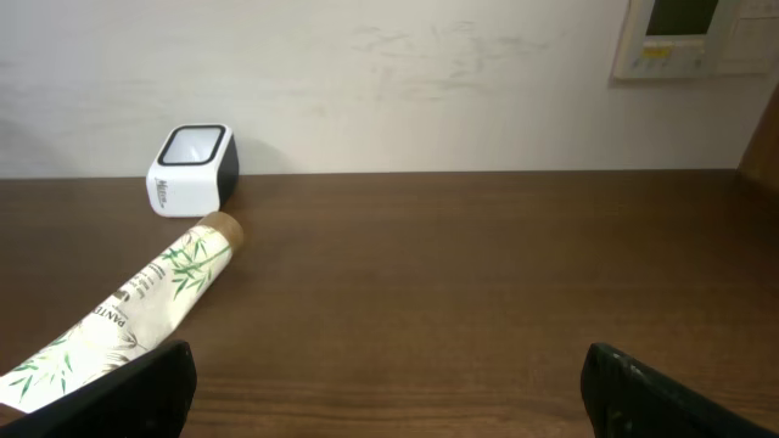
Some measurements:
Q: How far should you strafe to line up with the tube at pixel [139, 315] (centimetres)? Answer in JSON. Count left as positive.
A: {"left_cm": 18.9}
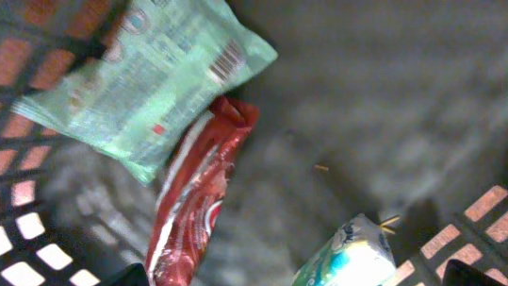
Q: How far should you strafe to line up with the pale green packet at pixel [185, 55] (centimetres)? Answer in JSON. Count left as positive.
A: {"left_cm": 6.1}
